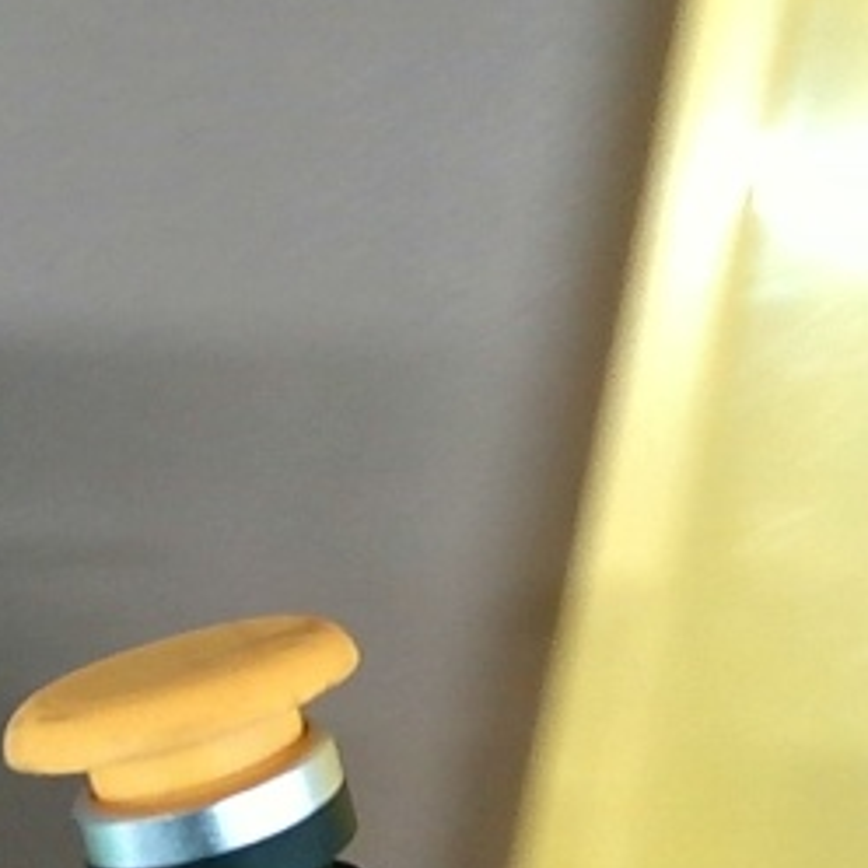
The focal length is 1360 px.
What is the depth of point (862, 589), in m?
0.255
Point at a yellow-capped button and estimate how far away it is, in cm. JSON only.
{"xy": [176, 722], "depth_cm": 13.5}
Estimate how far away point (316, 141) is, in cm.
24.3
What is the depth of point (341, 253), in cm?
24.6
